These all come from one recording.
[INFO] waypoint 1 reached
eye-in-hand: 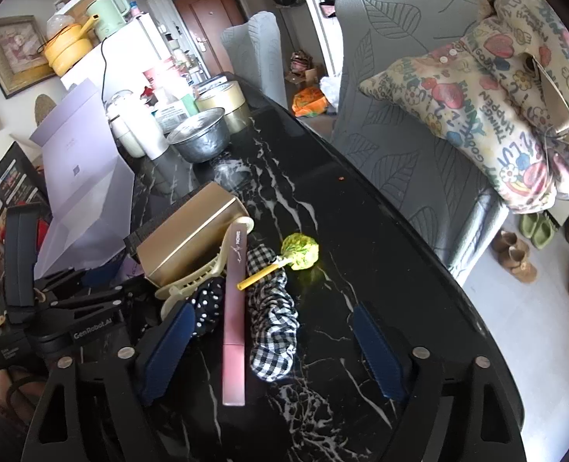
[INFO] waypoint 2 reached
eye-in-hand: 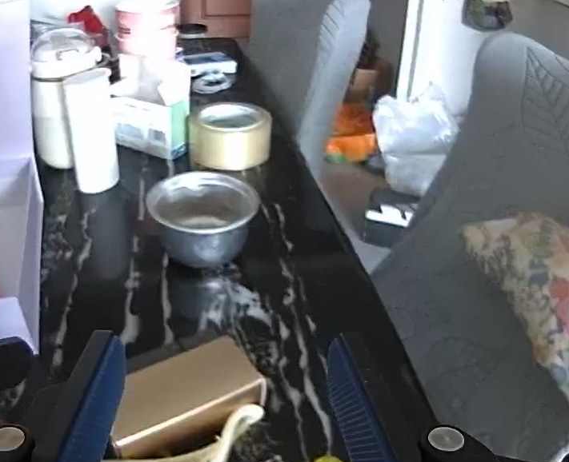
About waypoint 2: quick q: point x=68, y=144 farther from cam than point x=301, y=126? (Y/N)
N.
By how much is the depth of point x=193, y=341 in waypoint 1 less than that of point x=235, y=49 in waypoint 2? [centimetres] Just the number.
87.6
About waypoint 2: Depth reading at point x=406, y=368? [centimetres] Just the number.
36.5
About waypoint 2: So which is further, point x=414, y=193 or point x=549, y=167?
point x=414, y=193
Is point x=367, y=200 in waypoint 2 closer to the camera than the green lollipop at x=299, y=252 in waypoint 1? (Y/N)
N.
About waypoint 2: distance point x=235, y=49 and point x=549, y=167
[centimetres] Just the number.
77.3
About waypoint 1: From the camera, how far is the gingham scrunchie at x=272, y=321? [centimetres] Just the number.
12.4
